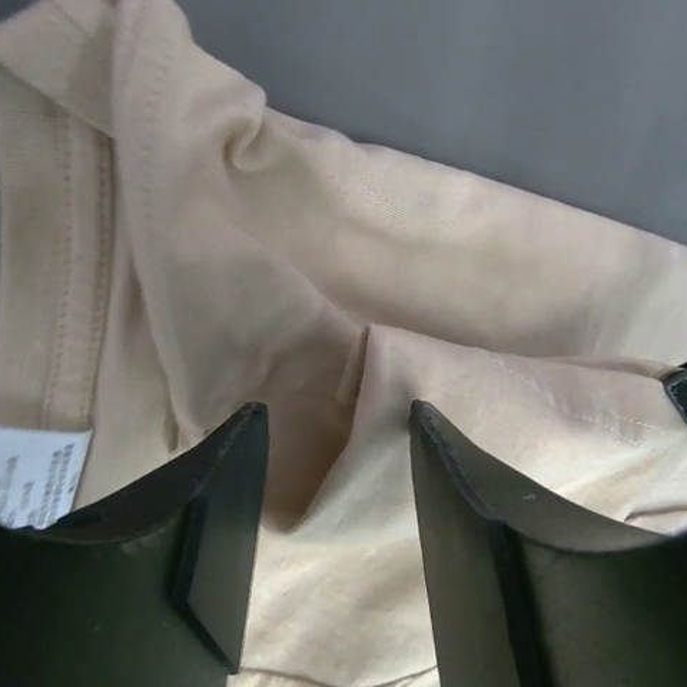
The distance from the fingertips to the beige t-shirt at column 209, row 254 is 0.054 m.
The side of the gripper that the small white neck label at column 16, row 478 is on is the left.
